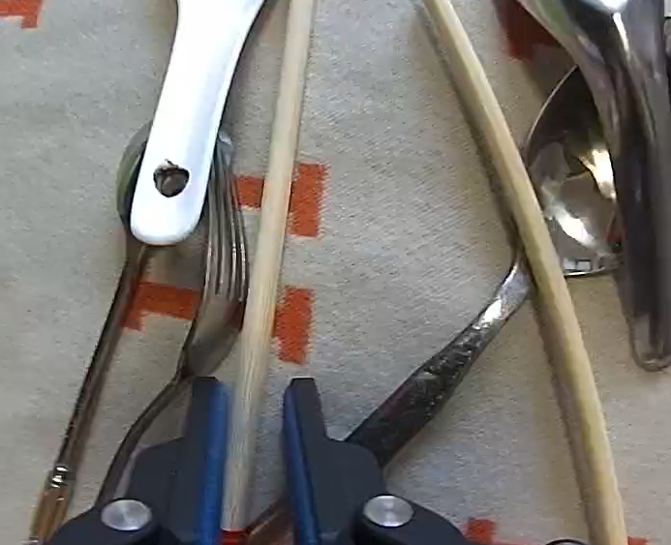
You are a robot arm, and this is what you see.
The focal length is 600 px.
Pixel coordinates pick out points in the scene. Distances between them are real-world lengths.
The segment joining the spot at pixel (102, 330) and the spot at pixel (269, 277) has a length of 1.8 in.
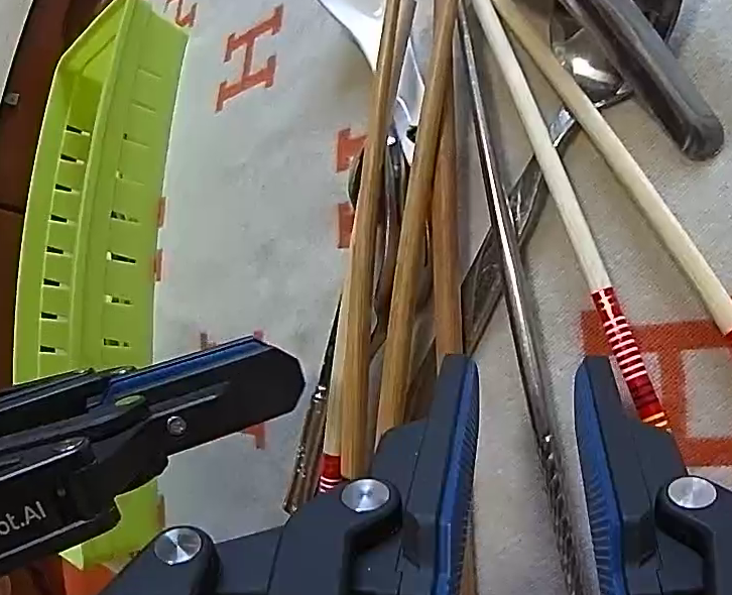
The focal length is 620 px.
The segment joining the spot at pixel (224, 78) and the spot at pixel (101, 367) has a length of 6.0 in.
